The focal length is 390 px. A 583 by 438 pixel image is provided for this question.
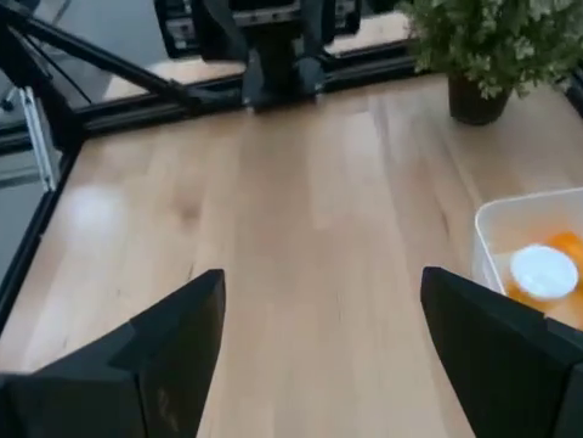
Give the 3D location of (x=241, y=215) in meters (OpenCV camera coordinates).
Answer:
(-0.061, -0.004, 0.481)

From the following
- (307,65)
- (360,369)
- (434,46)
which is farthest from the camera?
(307,65)

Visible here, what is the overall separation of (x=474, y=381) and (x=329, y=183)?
0.407 metres

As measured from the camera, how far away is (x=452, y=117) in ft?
1.651

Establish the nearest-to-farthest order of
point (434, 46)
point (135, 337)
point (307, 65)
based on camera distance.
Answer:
point (135, 337) < point (434, 46) < point (307, 65)

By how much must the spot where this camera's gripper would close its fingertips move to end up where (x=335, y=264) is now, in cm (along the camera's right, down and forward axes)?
(3.4, 2.9, 30.4)

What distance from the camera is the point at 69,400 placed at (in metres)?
0.041

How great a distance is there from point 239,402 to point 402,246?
0.219 meters

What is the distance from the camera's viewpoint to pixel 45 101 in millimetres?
625

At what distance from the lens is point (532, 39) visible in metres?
0.347

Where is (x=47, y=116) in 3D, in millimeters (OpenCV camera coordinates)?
(-393, -165, 634)

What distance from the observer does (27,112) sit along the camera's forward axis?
611 millimetres

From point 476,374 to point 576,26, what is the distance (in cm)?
40.9

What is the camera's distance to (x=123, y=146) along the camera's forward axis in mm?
621

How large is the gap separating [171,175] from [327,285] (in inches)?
11.17

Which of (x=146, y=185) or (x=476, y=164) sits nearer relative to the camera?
(x=476, y=164)

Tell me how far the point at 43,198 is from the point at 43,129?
0.117m

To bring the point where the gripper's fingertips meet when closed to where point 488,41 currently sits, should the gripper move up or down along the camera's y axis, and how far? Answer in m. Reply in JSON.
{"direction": "up", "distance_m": 0.182}

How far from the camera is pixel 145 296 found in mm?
439

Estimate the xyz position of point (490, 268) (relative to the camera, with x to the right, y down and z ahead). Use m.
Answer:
(0.155, 0.038, 0.304)

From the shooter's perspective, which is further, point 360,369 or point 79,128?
point 79,128

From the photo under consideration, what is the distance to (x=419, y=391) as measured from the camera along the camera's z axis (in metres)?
0.326

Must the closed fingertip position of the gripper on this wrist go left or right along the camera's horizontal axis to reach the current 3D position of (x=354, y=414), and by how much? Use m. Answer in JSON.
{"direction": "right", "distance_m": 0.040}

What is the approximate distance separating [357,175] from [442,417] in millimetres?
273

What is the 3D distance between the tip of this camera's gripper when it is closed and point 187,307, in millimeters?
45

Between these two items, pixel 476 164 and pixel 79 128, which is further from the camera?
pixel 79 128

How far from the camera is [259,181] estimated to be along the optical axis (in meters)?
0.509
